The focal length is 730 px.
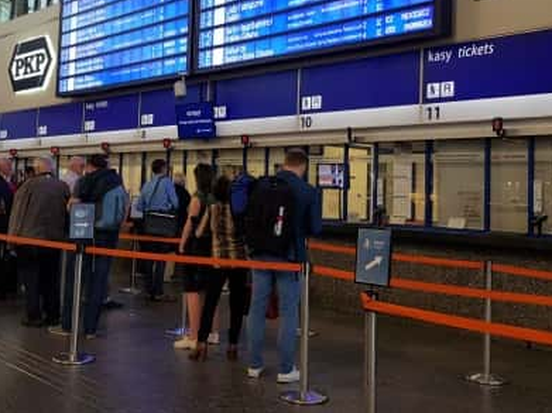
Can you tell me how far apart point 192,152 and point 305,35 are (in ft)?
10.2

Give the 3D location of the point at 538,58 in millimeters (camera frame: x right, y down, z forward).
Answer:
(2389, -1361, 6787)

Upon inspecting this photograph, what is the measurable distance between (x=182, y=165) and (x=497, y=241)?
5.35 m

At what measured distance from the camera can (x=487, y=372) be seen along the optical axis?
5.51 meters

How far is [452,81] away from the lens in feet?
24.2

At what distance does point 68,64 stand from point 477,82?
7.50 meters

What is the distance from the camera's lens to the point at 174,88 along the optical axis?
33.7ft

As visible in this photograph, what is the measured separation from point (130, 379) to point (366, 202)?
4050 mm

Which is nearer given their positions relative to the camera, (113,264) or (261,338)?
(261,338)

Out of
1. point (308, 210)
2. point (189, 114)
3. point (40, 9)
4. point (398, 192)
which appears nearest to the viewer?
point (308, 210)

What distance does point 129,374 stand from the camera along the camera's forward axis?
17.0ft

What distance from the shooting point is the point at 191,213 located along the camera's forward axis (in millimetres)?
5992

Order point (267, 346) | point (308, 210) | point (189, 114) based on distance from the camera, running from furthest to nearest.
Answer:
point (189, 114) > point (267, 346) > point (308, 210)

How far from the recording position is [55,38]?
42.9 feet

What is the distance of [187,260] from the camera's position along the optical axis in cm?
545

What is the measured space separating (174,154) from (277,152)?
2.22m

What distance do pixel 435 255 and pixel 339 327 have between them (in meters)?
1.19

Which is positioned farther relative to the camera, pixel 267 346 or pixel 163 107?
pixel 163 107

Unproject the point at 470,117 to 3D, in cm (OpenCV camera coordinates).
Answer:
(189, -88, 724)

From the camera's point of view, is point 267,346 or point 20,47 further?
point 20,47

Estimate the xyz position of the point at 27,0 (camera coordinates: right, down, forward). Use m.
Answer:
(-5.41, -4.48, 15.23)

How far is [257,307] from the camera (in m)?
5.25

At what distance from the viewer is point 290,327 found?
5.18 metres
